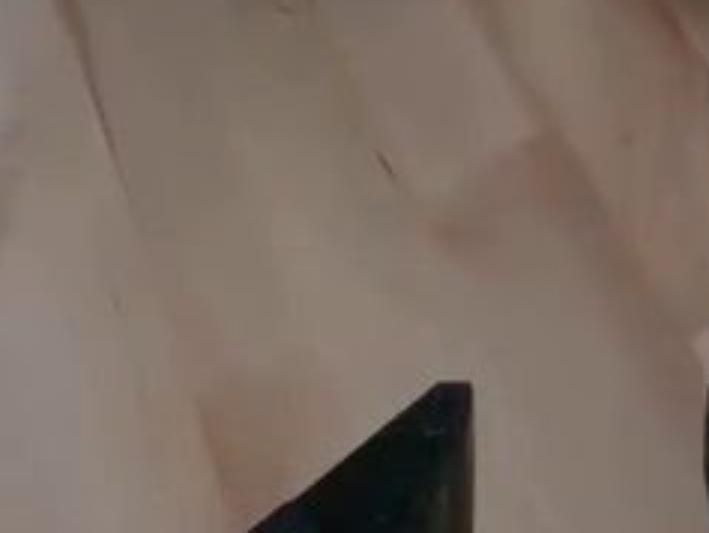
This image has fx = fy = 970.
A string stretched from point (148, 232) to point (542, 393) would measure 152 millimetres.
A string stretched from point (590, 181) to point (659, 444) would measure 78 millimetres.
A string stretched from point (683, 10) to point (572, 366) would measure 111 millimetres.
The distance from the camera to point (659, 444) is 241 millimetres.
In this photo, of point (148, 232) and point (572, 366), the more distant one is point (148, 232).
The camera sees point (590, 181) at a depth of 272 millimetres.
Point (683, 10) has a depth from the camera of 275 millimetres.
